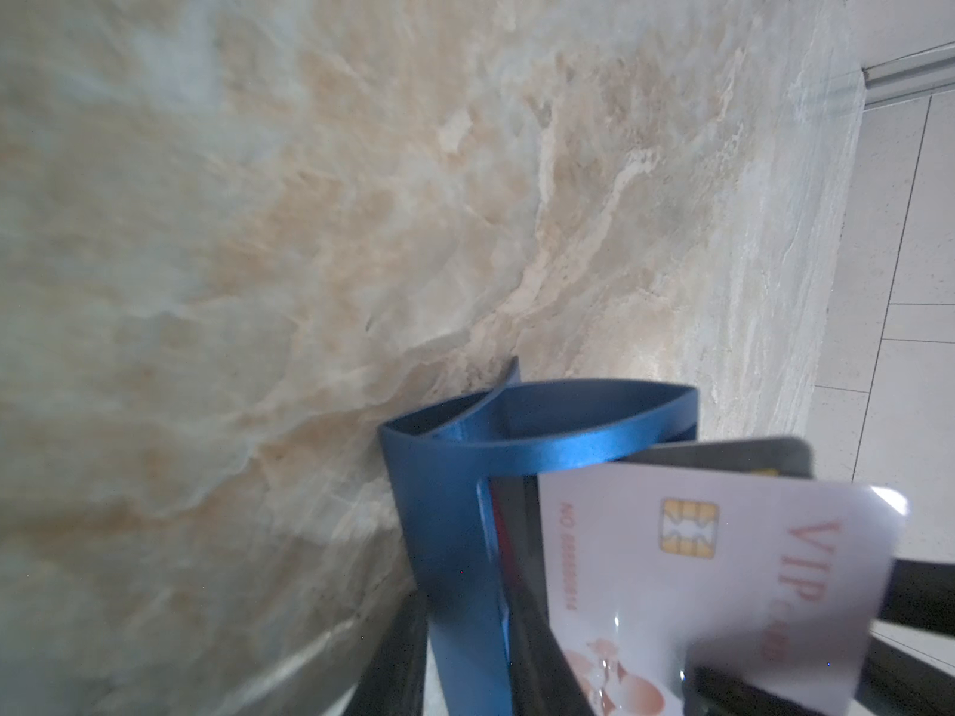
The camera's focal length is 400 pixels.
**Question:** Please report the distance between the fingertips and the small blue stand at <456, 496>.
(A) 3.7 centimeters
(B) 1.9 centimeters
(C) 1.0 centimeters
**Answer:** A

